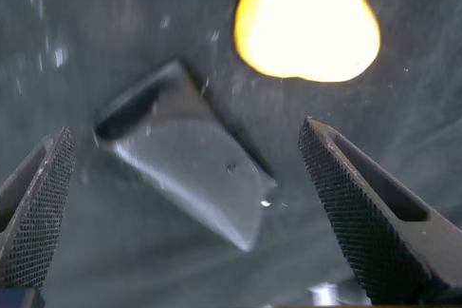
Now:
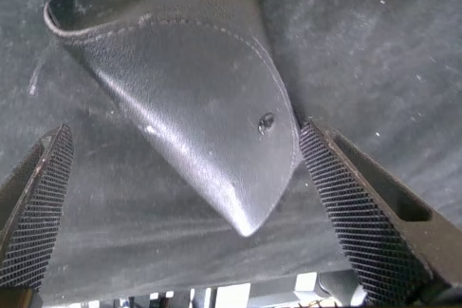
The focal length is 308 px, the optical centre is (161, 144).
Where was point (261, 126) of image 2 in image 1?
[229, 170]
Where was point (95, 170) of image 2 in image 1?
[128, 226]
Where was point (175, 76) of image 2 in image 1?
[170, 153]
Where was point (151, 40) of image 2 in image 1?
[153, 138]
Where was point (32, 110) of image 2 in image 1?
[85, 192]
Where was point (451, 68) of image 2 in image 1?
[346, 103]
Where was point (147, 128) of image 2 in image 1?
[161, 187]
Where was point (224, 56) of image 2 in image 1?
[194, 136]
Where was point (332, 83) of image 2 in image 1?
[271, 130]
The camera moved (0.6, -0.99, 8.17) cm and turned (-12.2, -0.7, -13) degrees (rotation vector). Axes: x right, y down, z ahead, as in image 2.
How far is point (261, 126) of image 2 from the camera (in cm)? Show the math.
Match in image 1: (229, 170)
Lens distortion: small
With the camera's turn undone = (229, 170) rotated by (12.2, 0.7, 13) degrees = (233, 120)
Disparity in x = 233 - 261 = -28 px
Pixels from centre = 233 - 161 = 72 px
Depth = (focal length * move right - pixels from centre * move ahead) / disparity = (308 * 0.6 - 72 * 8.17) / (-28) = (184.8 - 588.24) / (-28) = -403.44 / (-28) = 14.4 cm
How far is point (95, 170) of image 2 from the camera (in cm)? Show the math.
Match in image 1: (128, 226)
Lens distortion: small
With the camera's turn undone = (128, 226) rotated by (12.2, 0.7, 13) degrees = (123, 150)
Disparity in x = 123 - 95 = 28 px
Pixels from centre = 123 - 161 = -38 px
Depth = (focal length * move right - pixels from centre * move ahead) / disparity = (308 * 0.6 - (-38) * 8.17) / 28 = (184.8 - (-310.46)) / 28 = 495.26 / 28 = 17.7 cm
